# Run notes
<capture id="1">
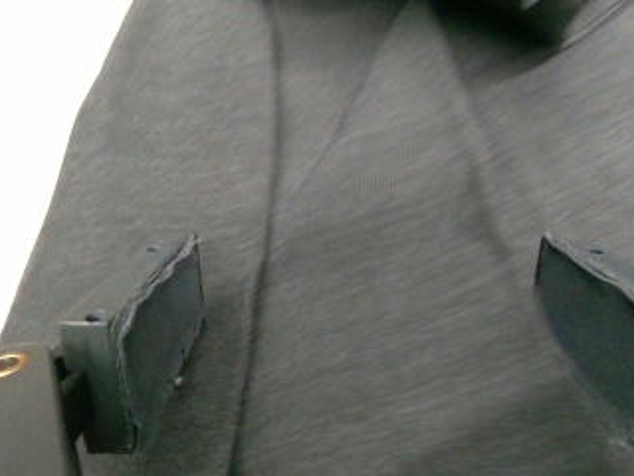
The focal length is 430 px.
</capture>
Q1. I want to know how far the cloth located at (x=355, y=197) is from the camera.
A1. 12.1 centimetres

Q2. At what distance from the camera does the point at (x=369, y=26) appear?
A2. 16.7 centimetres

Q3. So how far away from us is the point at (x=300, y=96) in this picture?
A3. 15.3 centimetres

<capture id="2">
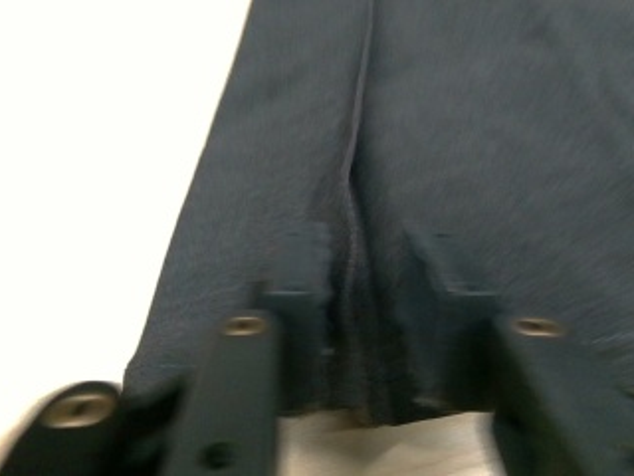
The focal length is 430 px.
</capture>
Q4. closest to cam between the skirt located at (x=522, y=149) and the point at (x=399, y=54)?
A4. the skirt located at (x=522, y=149)

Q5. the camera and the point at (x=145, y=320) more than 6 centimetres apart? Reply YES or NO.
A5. YES

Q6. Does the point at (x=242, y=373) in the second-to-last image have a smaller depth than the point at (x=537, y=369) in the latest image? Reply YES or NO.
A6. NO

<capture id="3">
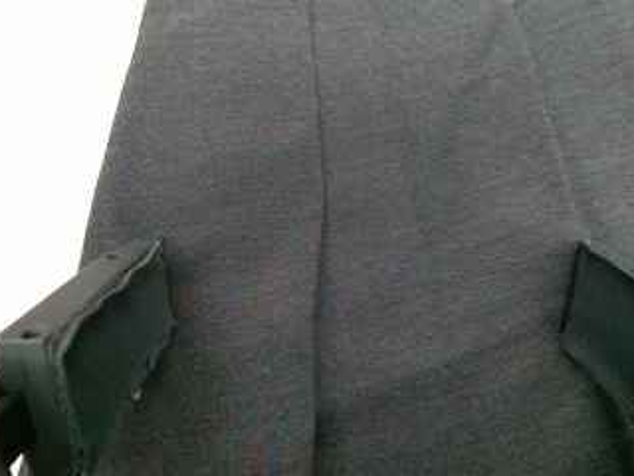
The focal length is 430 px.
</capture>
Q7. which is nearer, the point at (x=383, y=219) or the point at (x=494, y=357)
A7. the point at (x=494, y=357)

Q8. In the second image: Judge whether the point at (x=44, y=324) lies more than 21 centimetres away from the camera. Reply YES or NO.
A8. NO

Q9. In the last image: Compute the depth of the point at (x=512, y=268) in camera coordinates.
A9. 11.3 centimetres

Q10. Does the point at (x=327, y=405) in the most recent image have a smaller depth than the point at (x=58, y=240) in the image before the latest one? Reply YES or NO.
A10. YES

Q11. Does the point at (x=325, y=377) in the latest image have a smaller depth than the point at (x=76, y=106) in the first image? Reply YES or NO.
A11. YES

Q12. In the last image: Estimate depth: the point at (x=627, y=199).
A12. 12.5 centimetres

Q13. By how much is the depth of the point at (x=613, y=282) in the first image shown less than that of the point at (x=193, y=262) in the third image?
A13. 4.4 centimetres

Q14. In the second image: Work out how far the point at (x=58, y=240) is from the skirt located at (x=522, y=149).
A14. 16.6 centimetres

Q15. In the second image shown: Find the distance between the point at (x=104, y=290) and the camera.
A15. 14.5 centimetres

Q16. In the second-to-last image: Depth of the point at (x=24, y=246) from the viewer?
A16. 15.8 centimetres

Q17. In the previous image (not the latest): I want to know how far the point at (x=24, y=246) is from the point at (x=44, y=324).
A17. 3.4 centimetres

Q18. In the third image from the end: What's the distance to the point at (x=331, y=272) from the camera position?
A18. 11.3 centimetres

